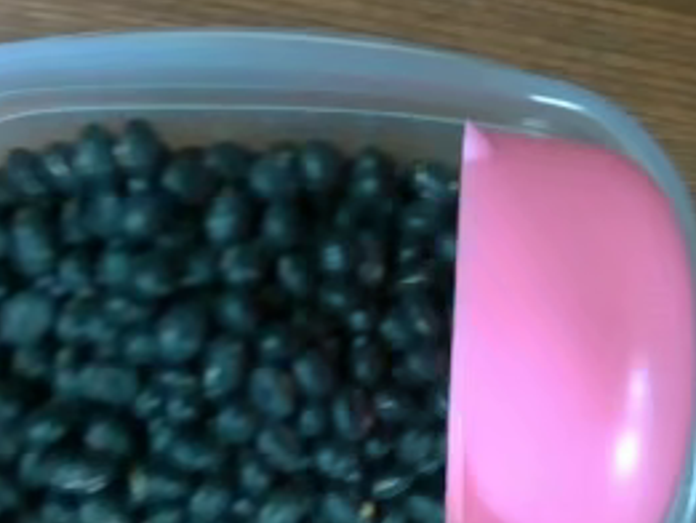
**Question:** please estimate depth for the surface at x=118, y=276
a) 71 millimeters
b) 46 millimeters
c) 108 millimeters
d) 165 millimeters
**Answer:** d) 165 millimeters

**Question:** Please determine how far apart the surface at x=324, y=465 and the surface at x=49, y=332 are.
a) 12 millimeters
b) 34 millimeters
c) 20 millimeters
d) 56 millimeters
**Answer:** d) 56 millimeters

**Question:** How far away from the viewer does the surface at x=49, y=332 sit?
a) 295 millimeters
b) 168 millimeters
**Answer:** b) 168 millimeters

**Question:** is the surface at x=46, y=238 closer than 100 millimeters to the camera
a) Yes
b) No
**Answer:** b) No

**Question:** How far are the surface at x=118, y=276 and the surface at x=254, y=337 from each other?
a) 39 millimeters
b) 27 millimeters
**Answer:** b) 27 millimeters

**Question:** Estimate the real-world distance between the surface at x=420, y=334 and the surface at x=286, y=60.
a) 108 millimeters
b) 59 millimeters
**Answer:** b) 59 millimeters

**Question:** depth of the surface at x=254, y=337
a) 167 millimeters
b) 85 millimeters
**Answer:** a) 167 millimeters

**Question:** How much distance separates the camera from the surface at x=286, y=60?
a) 300 millimeters
b) 155 millimeters
**Answer:** b) 155 millimeters

